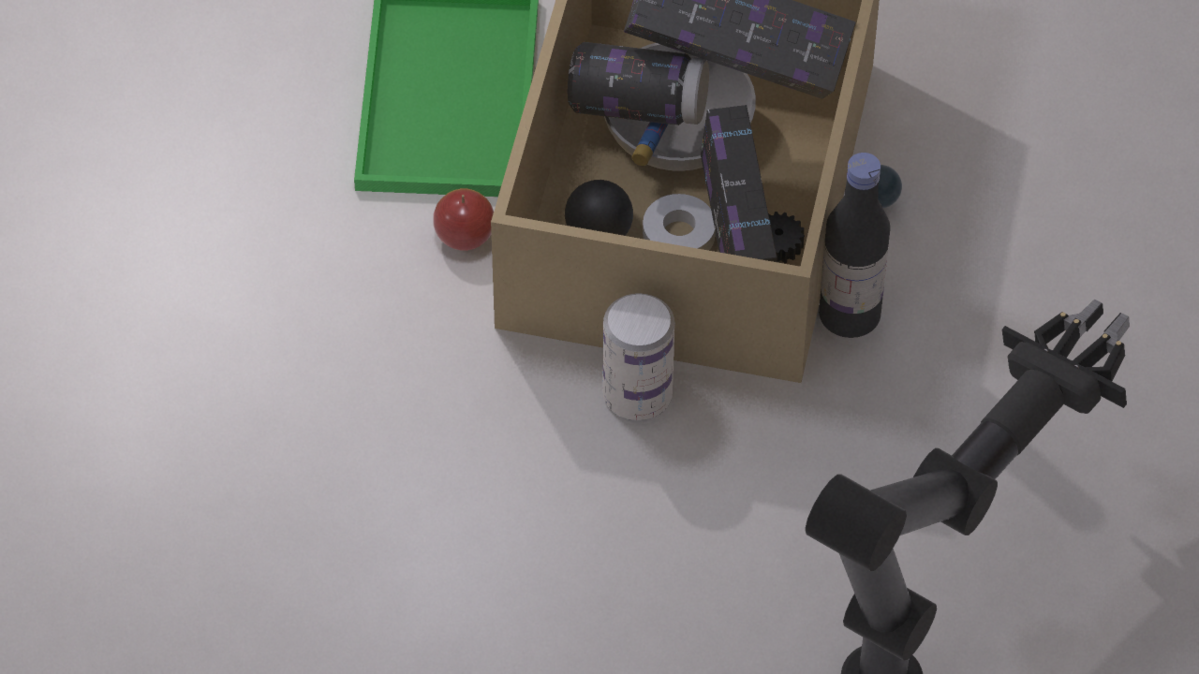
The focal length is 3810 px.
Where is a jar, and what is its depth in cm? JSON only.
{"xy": [638, 83], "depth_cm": 368.4}
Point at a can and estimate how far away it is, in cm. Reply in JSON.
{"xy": [638, 357], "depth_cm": 351.5}
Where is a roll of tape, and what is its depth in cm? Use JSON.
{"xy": [680, 212], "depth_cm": 372.7}
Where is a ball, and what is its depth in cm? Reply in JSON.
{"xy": [599, 208], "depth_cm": 366.9}
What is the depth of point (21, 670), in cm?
344.6
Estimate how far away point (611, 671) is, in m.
3.447
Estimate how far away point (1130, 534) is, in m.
3.533
